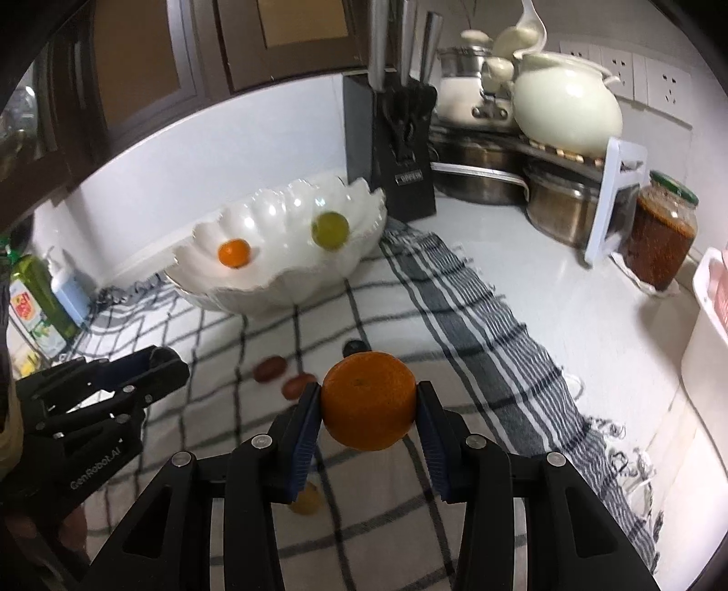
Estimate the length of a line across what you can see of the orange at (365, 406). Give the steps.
Actual span ≈ 4.4 cm
Endpoints: (348, 447), (389, 353)
Span in the image = √((389 − 348)² + (447 − 353)²) = 103 px
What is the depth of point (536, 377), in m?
0.186
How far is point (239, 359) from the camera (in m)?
0.248
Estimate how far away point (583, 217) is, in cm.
27.6
